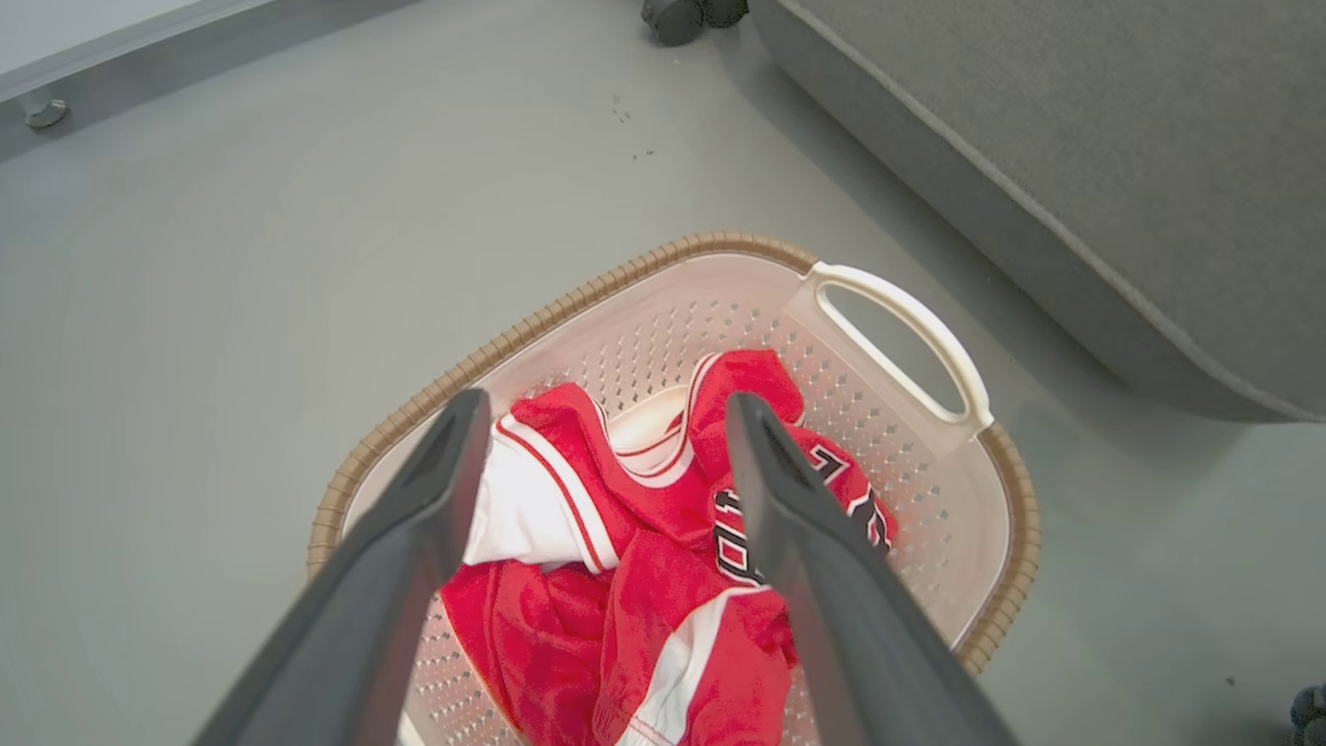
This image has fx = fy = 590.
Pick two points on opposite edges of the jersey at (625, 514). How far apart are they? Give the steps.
Physical size ≈ 19.0 cm
Edge pixels: (537, 397), (781, 722)
Apparent size = √((781 - 537)² + (722 - 397)²) = 406 px
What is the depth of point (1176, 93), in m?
0.294
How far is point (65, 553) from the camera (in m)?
0.375
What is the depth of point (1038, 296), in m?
0.436
